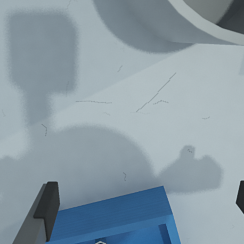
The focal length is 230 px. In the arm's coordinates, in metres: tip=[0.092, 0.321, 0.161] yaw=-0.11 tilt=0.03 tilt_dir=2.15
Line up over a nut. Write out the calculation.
Nut: at (100, 241)
Spot straight below the gripper: (136, 140)
Gap right in the picture ≈ -0.030 m
Gap up in the picture ≈ -0.092 m
Picture right, in the arm's axes = (cos(yaw), sin(yaw)) = (cos(-0.11), sin(-0.11)) = (0.994, -0.110)
Picture up, in the arm's axes = (-sin(yaw), cos(yaw)) = (0.110, 0.994)
Move = gap right × picture right + gap up × picture up = -0.030 × (0.994, -0.110) + (-0.092) × (0.110, 0.994) = (-0.040, -0.088) m
Goal = tip + move = (0.092, 0.321) + (-0.040, -0.088) = (0.052, 0.233) m
Length of the move = √((-0.040)² + (-0.088)²) = 0.097 m
Lined up before the move (within 0.02 m)? 0.097 ≥ 0.02, so no
